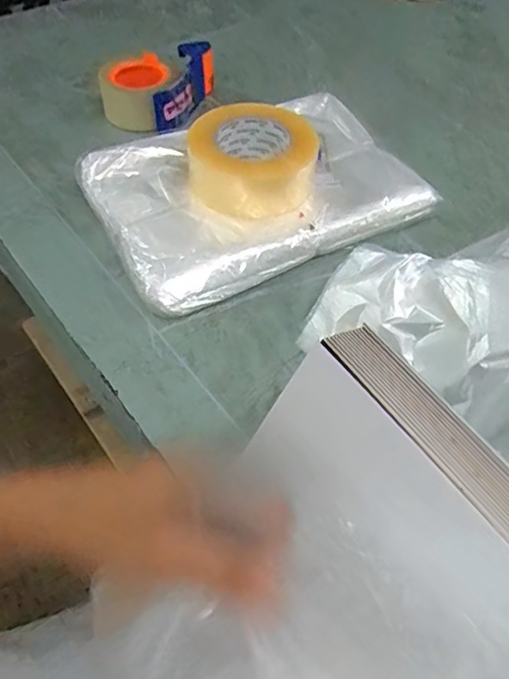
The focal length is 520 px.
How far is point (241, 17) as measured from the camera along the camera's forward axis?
0.935 metres

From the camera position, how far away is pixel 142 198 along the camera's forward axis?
0.552 metres

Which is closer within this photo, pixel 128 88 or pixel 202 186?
pixel 202 186

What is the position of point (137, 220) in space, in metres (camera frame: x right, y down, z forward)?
(-0.120, -0.122, 0.539)

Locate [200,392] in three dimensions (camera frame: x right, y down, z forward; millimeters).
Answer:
(-46, 46, 452)

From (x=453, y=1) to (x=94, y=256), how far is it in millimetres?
932

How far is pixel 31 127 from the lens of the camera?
70.4cm

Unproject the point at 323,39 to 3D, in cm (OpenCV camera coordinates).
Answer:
(11.6, -50.2, 87.7)

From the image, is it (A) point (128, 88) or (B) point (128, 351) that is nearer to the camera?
(B) point (128, 351)

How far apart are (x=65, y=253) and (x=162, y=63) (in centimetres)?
34.5

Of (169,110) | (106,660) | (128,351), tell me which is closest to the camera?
(106,660)

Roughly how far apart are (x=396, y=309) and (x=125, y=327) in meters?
0.247

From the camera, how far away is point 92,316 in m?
0.494

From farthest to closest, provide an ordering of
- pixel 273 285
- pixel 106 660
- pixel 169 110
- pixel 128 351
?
pixel 169 110 → pixel 273 285 → pixel 128 351 → pixel 106 660

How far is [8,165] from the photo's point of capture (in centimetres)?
63.2

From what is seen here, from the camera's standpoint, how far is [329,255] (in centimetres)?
54.8

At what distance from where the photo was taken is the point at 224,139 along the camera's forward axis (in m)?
0.578

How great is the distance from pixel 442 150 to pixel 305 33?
0.359m

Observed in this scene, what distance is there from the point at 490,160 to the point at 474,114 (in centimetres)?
10.7

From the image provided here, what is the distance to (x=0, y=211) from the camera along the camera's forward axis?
60.0 centimetres

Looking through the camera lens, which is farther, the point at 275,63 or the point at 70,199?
the point at 275,63

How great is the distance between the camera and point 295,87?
2.553 ft

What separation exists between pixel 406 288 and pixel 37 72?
67.8cm
